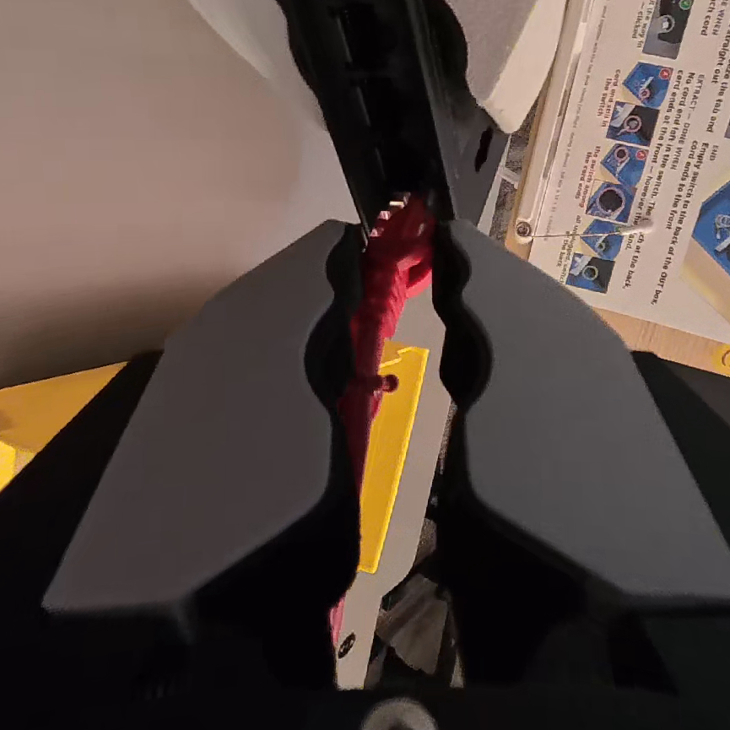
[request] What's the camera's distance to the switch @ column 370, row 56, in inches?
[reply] 4.7 inches.
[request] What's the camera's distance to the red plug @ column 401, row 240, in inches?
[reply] 5.3 inches.
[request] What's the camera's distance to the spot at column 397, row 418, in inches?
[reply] 21.9 inches.
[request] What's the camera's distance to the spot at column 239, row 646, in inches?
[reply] 2.5 inches.
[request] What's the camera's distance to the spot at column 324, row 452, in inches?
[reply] 3.2 inches.
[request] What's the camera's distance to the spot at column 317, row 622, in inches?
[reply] 3.2 inches.
